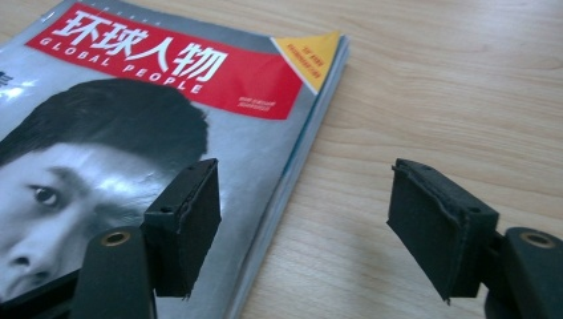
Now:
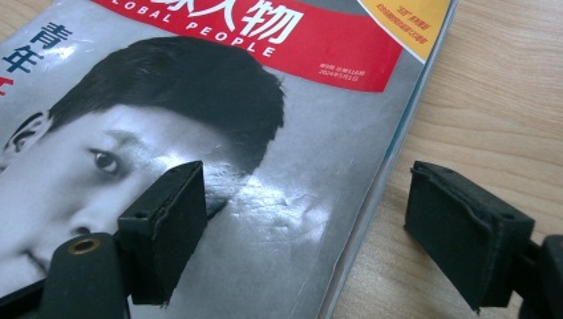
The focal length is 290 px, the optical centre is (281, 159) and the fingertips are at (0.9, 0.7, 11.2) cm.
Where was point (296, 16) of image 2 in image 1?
[221, 57]
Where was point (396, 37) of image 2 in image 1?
[300, 73]
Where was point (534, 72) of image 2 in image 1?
[412, 96]
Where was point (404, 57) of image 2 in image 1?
[303, 90]
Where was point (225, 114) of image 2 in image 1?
[157, 146]
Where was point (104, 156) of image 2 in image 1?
[43, 190]
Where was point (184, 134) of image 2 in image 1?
[120, 165]
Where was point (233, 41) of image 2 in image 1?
[165, 81]
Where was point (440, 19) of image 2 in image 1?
[330, 58]
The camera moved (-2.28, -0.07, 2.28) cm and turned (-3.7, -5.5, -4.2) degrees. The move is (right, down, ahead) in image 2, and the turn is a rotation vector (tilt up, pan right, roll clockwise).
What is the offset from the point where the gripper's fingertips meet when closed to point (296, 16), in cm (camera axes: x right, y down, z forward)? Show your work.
Match in image 1: (221, 57)
Lens distortion: small
Corrected for the turn = (221, 57) rotated by (3.7, 5.5, 4.2) degrees = (257, 34)
Shift in x = 257 - 296 = -39 px
Pixels from centre = 257 - 281 = -24 px
Depth = (focal length * move right - pixels from centre * move ahead) / shift = (290 * (-2.28) - (-24) * 2.28) / (-39) = (-661.2 - (-54.72)) / (-39) = -606.48 / (-39) = 15.6 cm
Right of the camera = (x - centre x) * depth / focal length = (296 - 281) * 15.6 / 290 = 0.8 cm
Down from the camera = (y - centre y) * depth / focal length = (16 - 159) * 15.6 / 290 = -7.7 cm
From the fingertips = (right, down, depth) - fingertips = (0.8, -7.7, 15.6) - (0.9, 0.7, 11.2) = (-0.1, -8.4, 4.4) cm
Is that point where the fingertips would close? no
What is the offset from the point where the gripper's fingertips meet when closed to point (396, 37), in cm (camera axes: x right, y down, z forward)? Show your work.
Match in image 1: (300, 73)
Lens distortion: small
Corrected for the turn = (300, 73) rotated by (3.7, 5.5, 4.2) degrees = (336, 54)
Shift in x = 336 - 396 = -60 px
Pixels from centre = 336 - 281 = 55 px
Depth = (focal length * move right - pixels from centre * move ahead) / shift = (290 * (-2.28) - 55 * 2.28) / (-60) = (-661.2 - 125.4) / (-60) = -786.6 / (-60) = 13.1 cm
Right of the camera = (x - centre x) * depth / focal length = (396 - 281) * 13.1 / 290 = 5.2 cm
Down from the camera = (y - centre y) * depth / focal length = (37 - 159) * 13.1 / 290 = -5.5 cm
From the fingertips = (right, down, depth) - fingertips = (5.2, -5.5, 13.1) - (0.9, 0.7, 11.2) = (4.3, -6.2, 1.9) cm
Is that point where the fingertips would close? no
